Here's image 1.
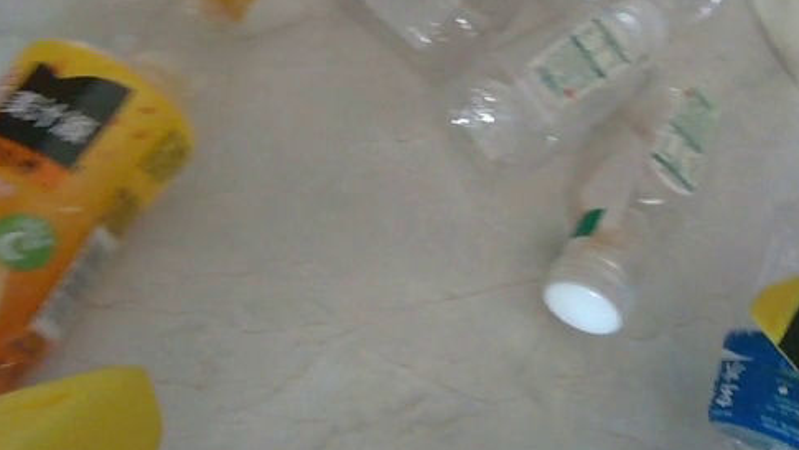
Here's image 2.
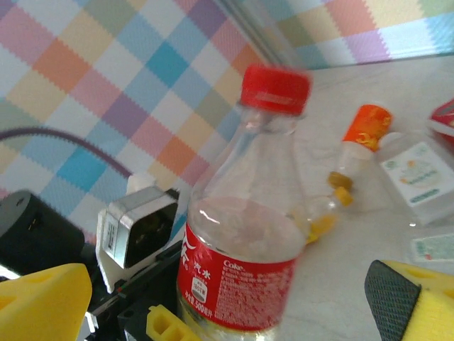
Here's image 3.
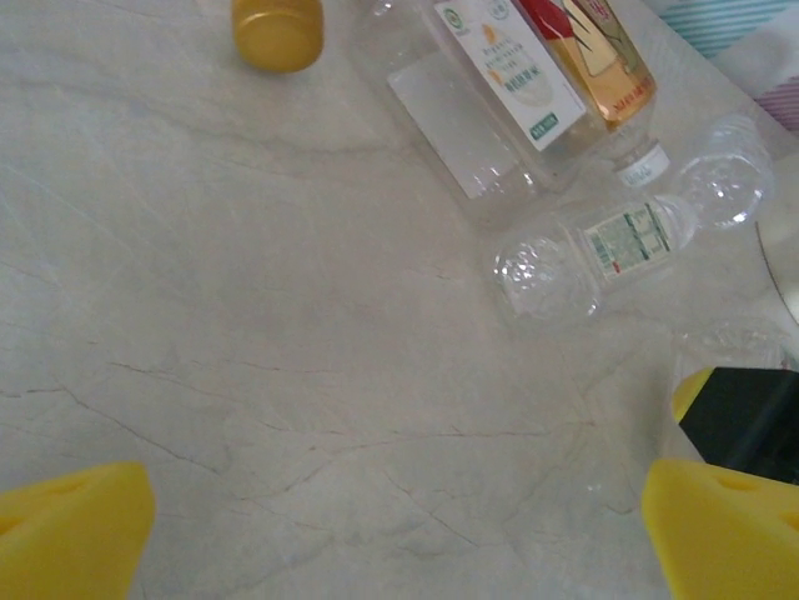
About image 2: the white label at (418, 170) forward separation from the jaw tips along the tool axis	25.3 centimetres
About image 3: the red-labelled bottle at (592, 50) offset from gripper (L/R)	Right: 11.6 centimetres
